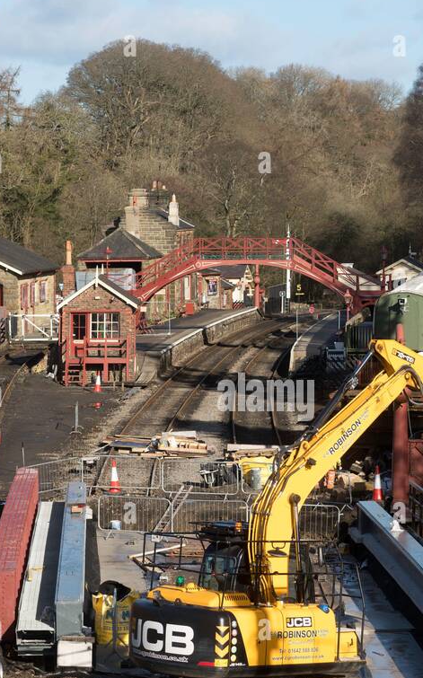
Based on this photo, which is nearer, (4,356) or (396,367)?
(396,367)

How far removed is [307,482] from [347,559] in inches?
295

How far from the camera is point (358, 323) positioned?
48.6 meters

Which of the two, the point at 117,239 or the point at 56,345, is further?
the point at 117,239

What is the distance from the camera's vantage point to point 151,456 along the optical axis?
31653 millimetres

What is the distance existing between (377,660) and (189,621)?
4.14 meters

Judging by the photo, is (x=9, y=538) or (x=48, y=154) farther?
(x=48, y=154)

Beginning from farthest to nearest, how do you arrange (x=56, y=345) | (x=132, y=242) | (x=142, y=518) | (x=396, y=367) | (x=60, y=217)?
(x=60, y=217) → (x=132, y=242) → (x=56, y=345) → (x=142, y=518) → (x=396, y=367)

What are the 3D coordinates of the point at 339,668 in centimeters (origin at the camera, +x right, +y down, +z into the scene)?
(137, 356, 1445)

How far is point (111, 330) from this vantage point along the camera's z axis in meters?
46.4

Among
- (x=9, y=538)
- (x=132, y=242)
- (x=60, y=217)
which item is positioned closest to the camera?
(x=9, y=538)

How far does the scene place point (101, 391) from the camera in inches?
1741

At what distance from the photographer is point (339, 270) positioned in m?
51.9

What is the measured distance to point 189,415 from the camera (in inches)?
1566

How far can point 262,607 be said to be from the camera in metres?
14.5

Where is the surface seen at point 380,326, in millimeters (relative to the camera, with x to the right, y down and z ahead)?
(4030, -302, 32444)

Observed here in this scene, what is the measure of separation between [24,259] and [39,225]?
1923 cm

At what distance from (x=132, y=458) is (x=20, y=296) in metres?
27.8

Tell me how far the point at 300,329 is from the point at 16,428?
27405 mm

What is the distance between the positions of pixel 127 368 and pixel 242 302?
1301 inches

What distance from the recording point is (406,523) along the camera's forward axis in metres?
24.0

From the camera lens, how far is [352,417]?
16.1 meters

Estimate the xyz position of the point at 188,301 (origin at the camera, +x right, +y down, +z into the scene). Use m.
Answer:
(-1.21, -1.96, 71.44)
